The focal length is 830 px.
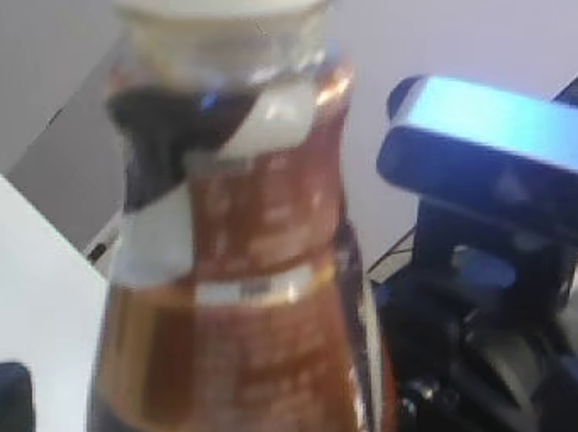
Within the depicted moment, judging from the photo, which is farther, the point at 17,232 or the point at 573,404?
the point at 17,232

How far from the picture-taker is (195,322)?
0.411 feet

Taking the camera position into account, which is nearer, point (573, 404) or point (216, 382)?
point (573, 404)

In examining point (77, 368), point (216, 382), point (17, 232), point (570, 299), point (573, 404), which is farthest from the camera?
point (17, 232)

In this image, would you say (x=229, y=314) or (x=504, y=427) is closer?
(x=229, y=314)

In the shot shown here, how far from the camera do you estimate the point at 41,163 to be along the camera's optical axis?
1.827 metres

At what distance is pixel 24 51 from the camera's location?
1754mm

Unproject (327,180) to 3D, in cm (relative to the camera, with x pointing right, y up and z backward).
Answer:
(0.6, 0.5, -12.7)

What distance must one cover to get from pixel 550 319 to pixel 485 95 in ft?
0.206

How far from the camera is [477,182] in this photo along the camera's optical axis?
0.206 meters

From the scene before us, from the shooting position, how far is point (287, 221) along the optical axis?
0.122 m

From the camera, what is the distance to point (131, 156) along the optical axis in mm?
121

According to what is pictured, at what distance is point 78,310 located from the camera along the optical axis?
2.256 feet

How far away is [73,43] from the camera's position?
1731 millimetres

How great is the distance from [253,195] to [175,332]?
0.025 meters

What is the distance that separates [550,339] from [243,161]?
0.140 meters

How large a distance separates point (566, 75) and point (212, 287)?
1.369m

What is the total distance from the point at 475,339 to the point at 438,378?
0.044 feet

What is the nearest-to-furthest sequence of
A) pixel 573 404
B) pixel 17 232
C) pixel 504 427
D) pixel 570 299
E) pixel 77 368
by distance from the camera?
pixel 573 404 < pixel 504 427 < pixel 570 299 < pixel 77 368 < pixel 17 232

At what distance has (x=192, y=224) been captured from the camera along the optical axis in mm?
120

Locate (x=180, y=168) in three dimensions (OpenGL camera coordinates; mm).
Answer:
(-15, 7, -116)

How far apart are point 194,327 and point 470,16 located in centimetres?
134.0

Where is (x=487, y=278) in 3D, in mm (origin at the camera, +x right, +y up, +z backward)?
(54, -17, -230)
